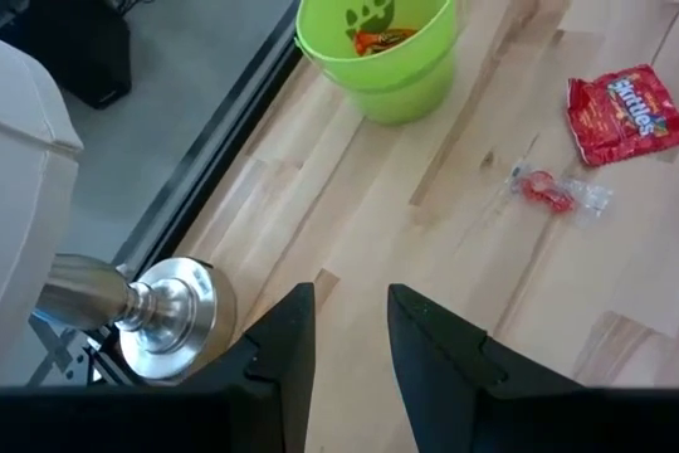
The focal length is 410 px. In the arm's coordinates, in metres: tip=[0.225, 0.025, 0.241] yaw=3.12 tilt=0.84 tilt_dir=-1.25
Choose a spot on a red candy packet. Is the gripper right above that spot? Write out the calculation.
Red candy packet: at (626, 121)
Spot straight below the gripper: (442, 378)
Error right in the picture ≈ 0.174 m
Error up in the picture ≈ 0.192 m
Picture right, in the arm's axes = (cos(yaw), sin(yaw)) = (cos(3.12), sin(3.12)) = (-1.000, 0.022)
Picture up, in the arm's axes = (-sin(yaw), cos(yaw)) = (-0.022, -1.000)
Move = error right * picture right + error up * picture up = 0.174 * (-1.000, 0.022) + 0.192 * (-0.022, -1.000) = (-0.178, -0.188) m
New position = tip + move = (0.225, 0.025) + (-0.178, -0.188) = (0.047, -0.163) m
Length of the move = sqrt((-0.178)^2 + (-0.188)^2) = 0.259 m
Lined up (within 0.02 m)? 0.259 >= 0.02, so no
